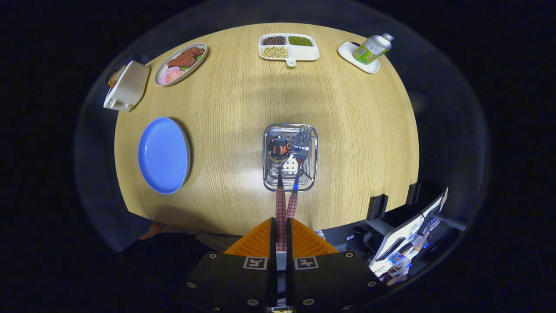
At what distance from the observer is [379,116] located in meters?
0.272

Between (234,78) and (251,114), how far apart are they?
0.121 meters

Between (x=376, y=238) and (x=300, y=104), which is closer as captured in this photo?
(x=300, y=104)

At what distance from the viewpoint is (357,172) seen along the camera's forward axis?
287 mm

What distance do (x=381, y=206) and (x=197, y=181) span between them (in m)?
0.468

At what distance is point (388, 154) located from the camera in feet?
0.931

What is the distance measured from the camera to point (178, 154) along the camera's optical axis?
270 mm

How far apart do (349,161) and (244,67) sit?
34.8 centimetres

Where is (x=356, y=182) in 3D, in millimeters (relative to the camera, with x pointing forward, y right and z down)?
(289, 172, 52)

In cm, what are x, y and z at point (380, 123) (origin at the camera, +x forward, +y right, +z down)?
(27.4, 24.1, -10.8)

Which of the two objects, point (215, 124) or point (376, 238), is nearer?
point (215, 124)

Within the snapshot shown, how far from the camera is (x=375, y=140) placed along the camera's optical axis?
10.98 inches

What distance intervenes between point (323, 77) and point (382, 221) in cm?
91.5

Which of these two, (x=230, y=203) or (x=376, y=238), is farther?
(x=376, y=238)

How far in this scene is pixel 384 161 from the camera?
286mm

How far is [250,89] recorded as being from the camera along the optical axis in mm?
266

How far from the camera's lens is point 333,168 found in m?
0.285

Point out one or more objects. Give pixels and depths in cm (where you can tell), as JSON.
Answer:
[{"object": "blue plate", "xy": [163, 155], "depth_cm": 27.0}, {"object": "fork", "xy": [301, 145]}, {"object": "white box", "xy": [127, 86]}, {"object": "spoon", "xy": [279, 149]}, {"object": "white saucer", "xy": [368, 67]}, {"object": "wire cutlery holder", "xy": [267, 182]}]
